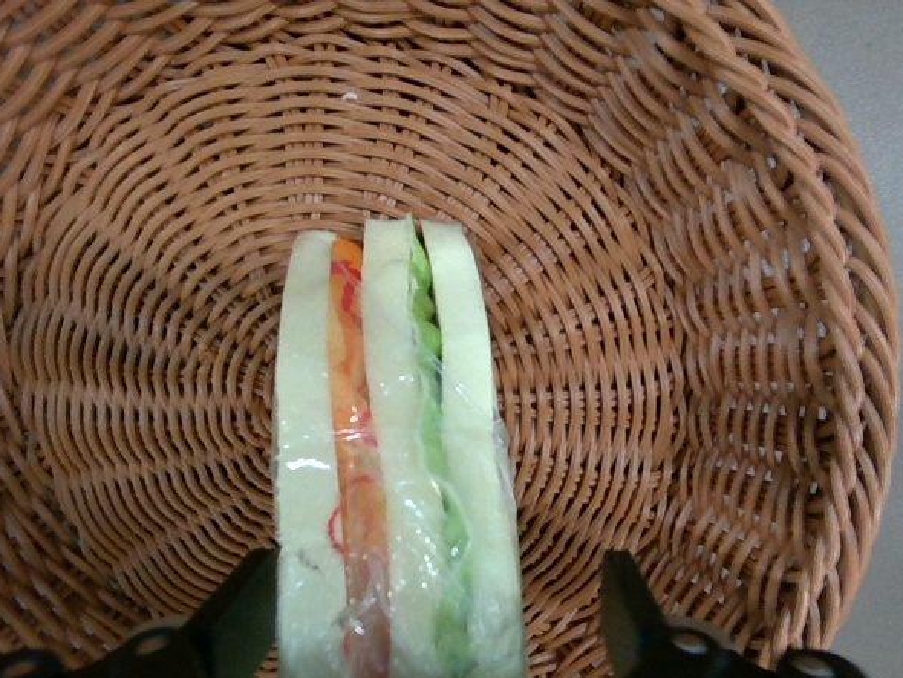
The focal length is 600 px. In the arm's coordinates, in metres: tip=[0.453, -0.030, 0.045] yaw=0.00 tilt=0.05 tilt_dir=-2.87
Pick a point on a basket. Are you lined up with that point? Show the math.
Basket: pixel (715, 306)
Spot straight below the gripper: (445, 565)
Gap right in the image ≈ 0.076 m
Gap up in the image ≈ 0.069 m
Image right, in the arm's axes = (cos(yaw), sin(yaw)) = (cos(0.00), sin(0.00)) = (1.000, 0.000)
Image up, in the arm's axes = (-sin(yaw), cos(yaw)) = (0.000, 1.000)
Move = gap right * image right + gap up * image up = 0.076 * (1.000, 0.000) + 0.069 * (0.000, 1.000) = (0.076, 0.069) m
New position = tip + move = (0.453, -0.030) + (0.076, 0.069) = (0.529, 0.039) m
Length of the move = sqrt(0.076^2 + 0.069^2) = 0.103 m
Lined up (within 0.02 m)? 0.103 >= 0.02, so no
